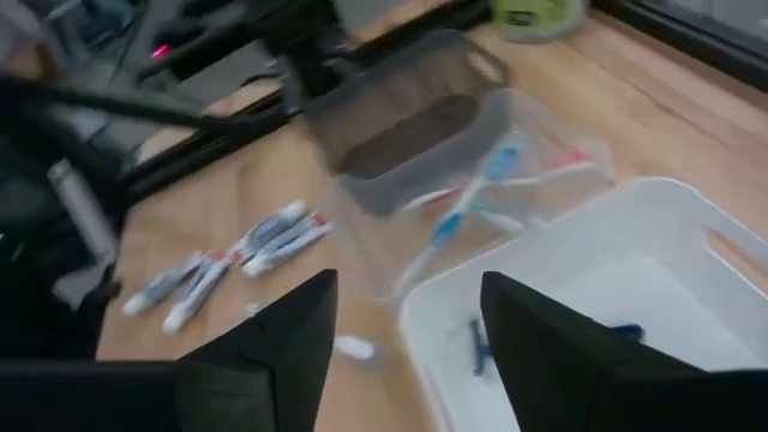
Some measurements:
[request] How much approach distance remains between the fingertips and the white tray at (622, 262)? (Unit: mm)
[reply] 156
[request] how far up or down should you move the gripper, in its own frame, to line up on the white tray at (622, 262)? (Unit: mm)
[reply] down: 75
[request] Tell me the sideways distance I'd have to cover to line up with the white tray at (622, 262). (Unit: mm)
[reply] right: 164
